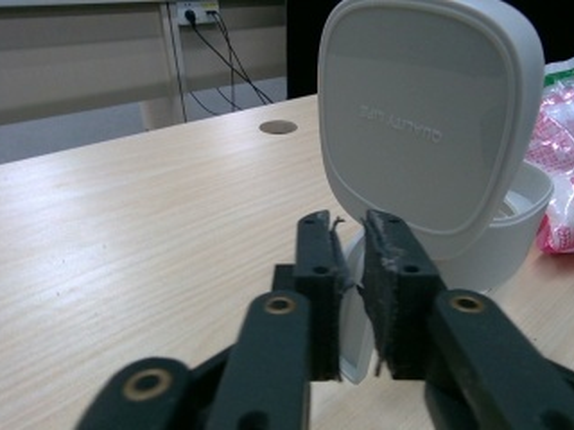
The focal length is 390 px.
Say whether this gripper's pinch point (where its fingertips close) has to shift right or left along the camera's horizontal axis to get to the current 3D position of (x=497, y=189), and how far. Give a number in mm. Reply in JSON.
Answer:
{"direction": "right", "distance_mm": 42}

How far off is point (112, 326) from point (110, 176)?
20.1cm

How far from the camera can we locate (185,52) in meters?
1.62

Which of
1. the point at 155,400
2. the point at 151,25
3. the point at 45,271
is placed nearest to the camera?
the point at 155,400

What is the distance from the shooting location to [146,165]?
16.39 inches

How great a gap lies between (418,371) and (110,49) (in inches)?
67.20

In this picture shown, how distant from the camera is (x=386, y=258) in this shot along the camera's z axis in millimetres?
84

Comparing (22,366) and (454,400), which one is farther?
(22,366)

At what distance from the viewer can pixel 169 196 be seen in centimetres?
36.6

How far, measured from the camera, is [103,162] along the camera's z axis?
42.3 cm

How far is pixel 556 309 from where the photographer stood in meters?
0.24

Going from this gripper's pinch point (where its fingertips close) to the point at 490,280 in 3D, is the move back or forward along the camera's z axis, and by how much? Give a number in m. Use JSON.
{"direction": "forward", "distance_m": 0.047}

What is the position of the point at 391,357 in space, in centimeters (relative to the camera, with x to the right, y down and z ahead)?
(2.2, 3.0, 8.0)

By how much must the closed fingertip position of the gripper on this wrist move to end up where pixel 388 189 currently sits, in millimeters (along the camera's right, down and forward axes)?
(18, -17, 27)

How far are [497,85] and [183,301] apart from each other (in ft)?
0.72

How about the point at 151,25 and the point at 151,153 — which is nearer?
the point at 151,153

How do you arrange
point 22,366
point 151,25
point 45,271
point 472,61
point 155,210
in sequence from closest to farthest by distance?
point 472,61
point 22,366
point 45,271
point 155,210
point 151,25

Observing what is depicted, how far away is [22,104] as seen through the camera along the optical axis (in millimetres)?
1454

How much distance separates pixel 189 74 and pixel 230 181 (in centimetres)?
144.3

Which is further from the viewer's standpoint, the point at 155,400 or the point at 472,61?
the point at 472,61

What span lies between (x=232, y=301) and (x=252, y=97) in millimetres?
1709

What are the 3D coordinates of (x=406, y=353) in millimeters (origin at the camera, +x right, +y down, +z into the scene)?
(25, 29, 79)

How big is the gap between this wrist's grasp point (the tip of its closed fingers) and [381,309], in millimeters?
30

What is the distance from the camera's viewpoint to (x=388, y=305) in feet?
0.26

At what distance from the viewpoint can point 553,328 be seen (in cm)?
23.0

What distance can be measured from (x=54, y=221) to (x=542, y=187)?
34.6cm

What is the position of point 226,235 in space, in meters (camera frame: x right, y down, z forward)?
(-0.047, 0.016, 0.315)
